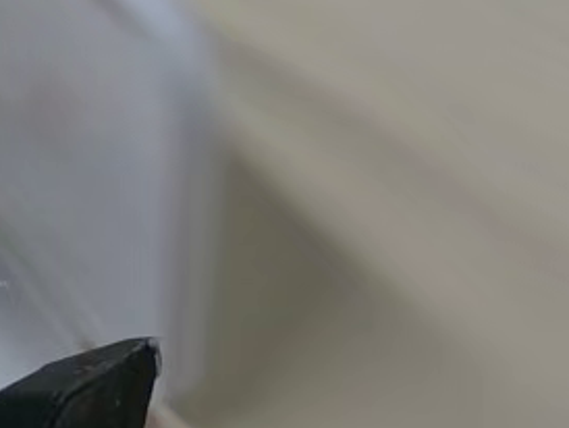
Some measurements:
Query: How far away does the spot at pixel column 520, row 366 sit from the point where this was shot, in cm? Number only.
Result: 17.9
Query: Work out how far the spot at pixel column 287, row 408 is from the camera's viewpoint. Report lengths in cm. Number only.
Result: 18.0
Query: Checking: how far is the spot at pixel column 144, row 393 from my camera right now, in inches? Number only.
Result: 3.9
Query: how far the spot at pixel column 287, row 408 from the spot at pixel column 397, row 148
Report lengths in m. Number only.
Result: 0.084
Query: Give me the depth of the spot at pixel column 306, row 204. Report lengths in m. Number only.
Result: 0.217
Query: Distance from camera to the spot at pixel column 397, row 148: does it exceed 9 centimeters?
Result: Yes.
